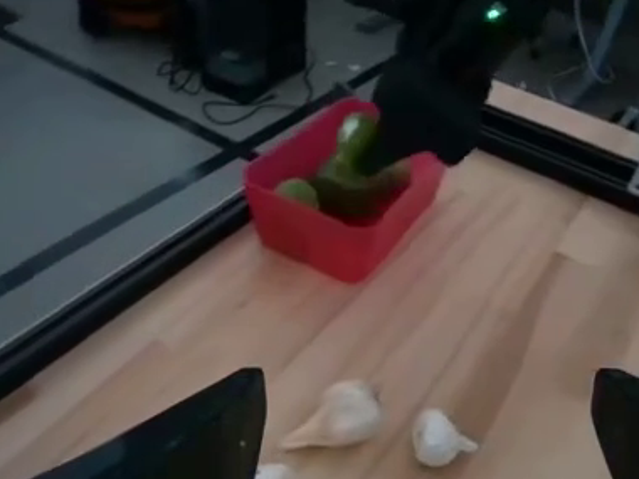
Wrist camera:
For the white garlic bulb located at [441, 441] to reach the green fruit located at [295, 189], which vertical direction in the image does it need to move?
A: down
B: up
B
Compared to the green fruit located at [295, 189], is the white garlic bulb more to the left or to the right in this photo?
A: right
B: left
A
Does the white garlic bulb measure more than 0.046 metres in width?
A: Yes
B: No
B
